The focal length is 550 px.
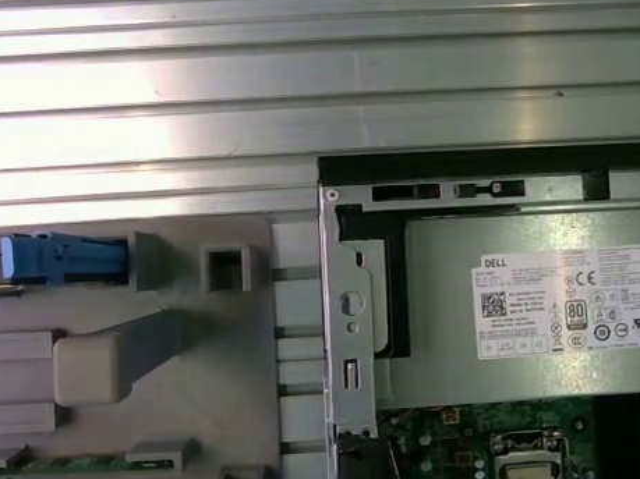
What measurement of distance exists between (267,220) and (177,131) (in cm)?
8.8

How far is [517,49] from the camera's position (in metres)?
0.389

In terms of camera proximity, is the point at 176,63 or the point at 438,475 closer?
the point at 438,475

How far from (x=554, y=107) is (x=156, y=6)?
0.290m

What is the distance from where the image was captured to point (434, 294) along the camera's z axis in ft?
0.729

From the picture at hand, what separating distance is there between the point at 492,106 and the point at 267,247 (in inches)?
7.37

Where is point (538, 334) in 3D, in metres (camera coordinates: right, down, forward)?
(0.089, 0.039, 0.222)

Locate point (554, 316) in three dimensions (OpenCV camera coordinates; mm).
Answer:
(96, 32, 222)

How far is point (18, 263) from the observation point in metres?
0.220

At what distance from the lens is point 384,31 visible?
389 mm

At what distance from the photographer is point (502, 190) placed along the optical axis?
215mm

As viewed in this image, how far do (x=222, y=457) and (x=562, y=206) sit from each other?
27.4 centimetres

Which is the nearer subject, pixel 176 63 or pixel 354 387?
pixel 354 387

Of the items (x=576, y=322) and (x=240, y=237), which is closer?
(x=576, y=322)

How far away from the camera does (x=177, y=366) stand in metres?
0.373

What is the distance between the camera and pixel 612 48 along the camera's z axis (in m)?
0.389

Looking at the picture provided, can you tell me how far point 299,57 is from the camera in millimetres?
388

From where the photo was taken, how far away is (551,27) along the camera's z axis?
0.389 metres

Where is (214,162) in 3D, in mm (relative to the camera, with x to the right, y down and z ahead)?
(-73, -54, 384)

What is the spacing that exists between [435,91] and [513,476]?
26.5cm

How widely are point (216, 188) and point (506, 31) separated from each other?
0.768 ft

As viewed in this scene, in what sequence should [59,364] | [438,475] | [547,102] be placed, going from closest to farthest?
[59,364] → [438,475] → [547,102]

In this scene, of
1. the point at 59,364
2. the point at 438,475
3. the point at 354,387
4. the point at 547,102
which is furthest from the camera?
the point at 547,102
